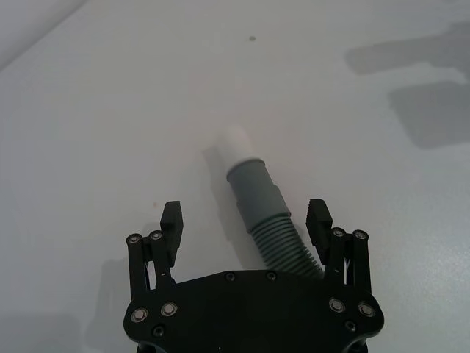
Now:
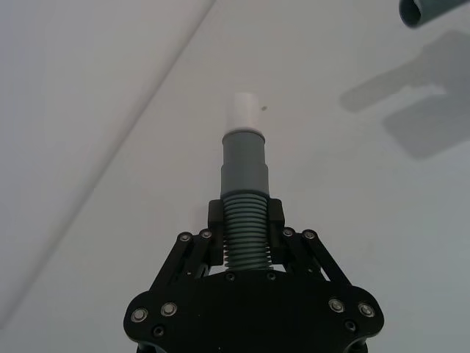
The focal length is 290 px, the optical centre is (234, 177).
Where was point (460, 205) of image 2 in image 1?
[465, 202]
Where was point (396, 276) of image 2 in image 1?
[382, 269]
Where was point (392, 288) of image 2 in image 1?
[375, 283]
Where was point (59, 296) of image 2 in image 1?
out of view
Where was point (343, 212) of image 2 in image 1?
[335, 183]
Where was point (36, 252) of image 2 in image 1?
out of view
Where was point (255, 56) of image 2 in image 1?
out of view
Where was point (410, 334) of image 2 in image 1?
[386, 339]
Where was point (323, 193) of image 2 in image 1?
[316, 156]
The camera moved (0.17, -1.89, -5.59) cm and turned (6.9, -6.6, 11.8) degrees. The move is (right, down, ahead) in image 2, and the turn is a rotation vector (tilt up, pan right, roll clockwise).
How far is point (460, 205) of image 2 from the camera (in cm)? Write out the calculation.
In image 1: (465, 202)
Lens distortion: small
With the camera's turn undone = (465, 202) rotated by (-6.9, 6.6, -11.8) degrees = (532, 185)
Parallax in x = 532 - 460 = 72 px
Pixels from centre = 532 - 234 = 298 px
Depth = (focal length * move right - pixels from centre * move ahead) / parallax = (290 * 0.17 - 298 * (-5.59)) / 72 = (49.3 - (-1665.82)) / 72 = 1715.12 / 72 = 23.8 cm
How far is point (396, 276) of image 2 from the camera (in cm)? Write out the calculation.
In image 1: (382, 269)
Lens distortion: small
With the camera's turn undone = (382, 269) rotated by (-6.9, 6.6, -11.8) degrees = (456, 277)
Parallax in x = 456 - 396 = 60 px
Pixels from centre = 456 - 234 = 222 px
Depth = (focal length * move right - pixels from centre * move ahead) / parallax = (290 * 0.17 - 222 * (-5.59)) / 60 = (49.3 - (-1240.98)) / 60 = 1290.28 / 60 = 21.5 cm
